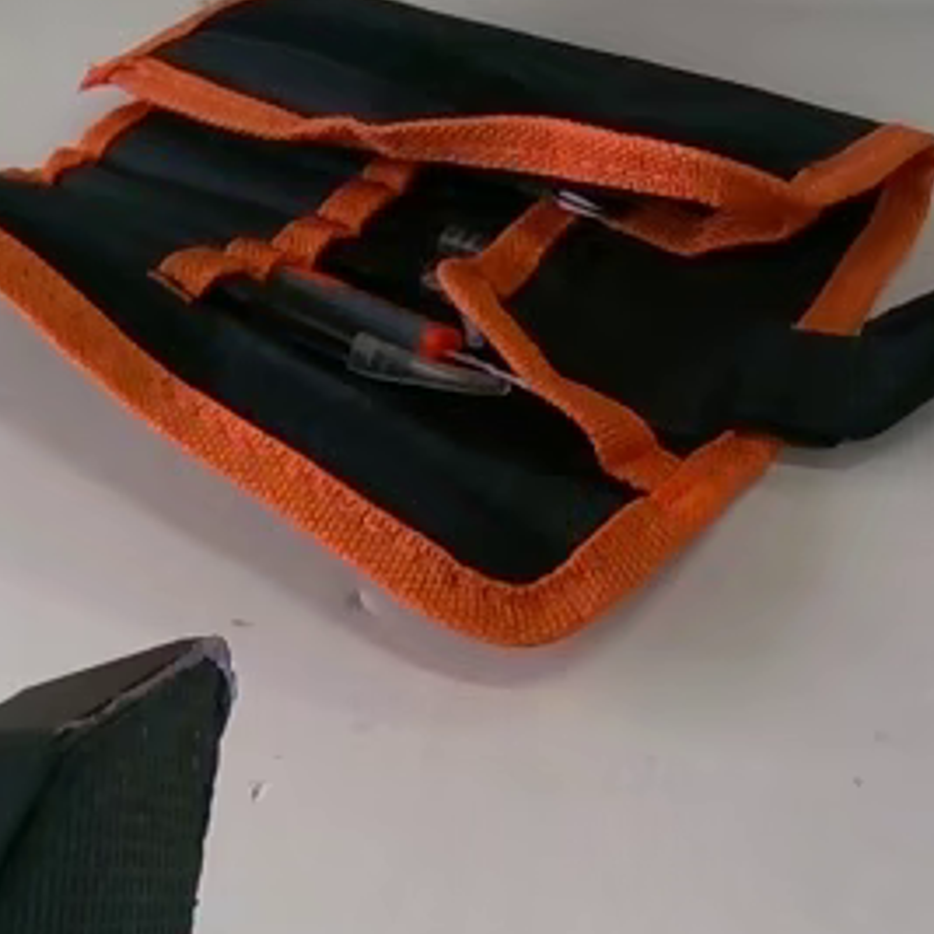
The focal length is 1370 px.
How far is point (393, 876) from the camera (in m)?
0.17
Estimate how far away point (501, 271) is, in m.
0.23
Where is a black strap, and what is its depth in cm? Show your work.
Location: (802, 390)
Edges: (834, 337), (860, 439)
Size in pixels = √((860 − 834)² + (439 − 337)²) = 105 px
Physical size ≈ 1.7 cm
Depth = focal length × physical size ÷ size in pixels = 1370 × 1.7 ÷ 105 = 22.2 cm
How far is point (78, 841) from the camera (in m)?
0.07
